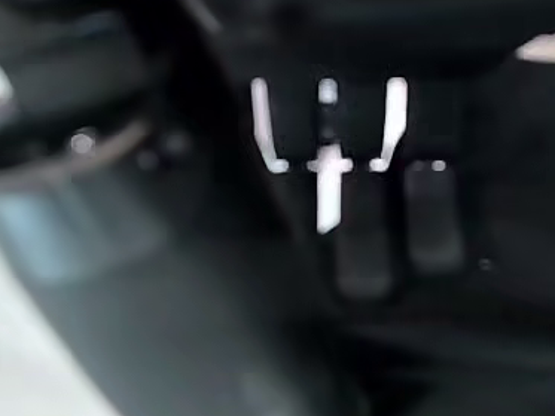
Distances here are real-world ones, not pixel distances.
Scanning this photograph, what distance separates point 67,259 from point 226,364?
25 millimetres

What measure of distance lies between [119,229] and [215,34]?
0.029 m

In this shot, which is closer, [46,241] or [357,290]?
[46,241]

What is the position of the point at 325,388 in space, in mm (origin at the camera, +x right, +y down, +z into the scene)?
(8, 30, 76)

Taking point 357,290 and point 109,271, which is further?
point 357,290

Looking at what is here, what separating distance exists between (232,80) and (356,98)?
0.080 ft

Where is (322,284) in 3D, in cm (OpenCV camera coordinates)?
(0.8, 1.4, 8.3)

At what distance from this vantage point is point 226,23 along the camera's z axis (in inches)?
2.41

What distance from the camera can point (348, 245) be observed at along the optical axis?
0.092 metres

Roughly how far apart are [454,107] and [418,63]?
2.0 centimetres

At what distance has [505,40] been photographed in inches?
2.32

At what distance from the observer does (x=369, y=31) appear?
6.0 cm

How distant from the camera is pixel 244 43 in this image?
0.064m

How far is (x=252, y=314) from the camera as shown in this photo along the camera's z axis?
0.068 m

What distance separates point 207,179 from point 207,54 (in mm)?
18

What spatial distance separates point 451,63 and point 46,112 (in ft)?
0.187

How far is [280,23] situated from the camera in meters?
0.060

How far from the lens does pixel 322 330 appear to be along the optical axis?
77 millimetres

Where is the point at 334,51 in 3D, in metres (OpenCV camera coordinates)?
(0.008, -0.023, 0.065)

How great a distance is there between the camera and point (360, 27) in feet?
0.195

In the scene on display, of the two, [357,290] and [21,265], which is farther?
[357,290]
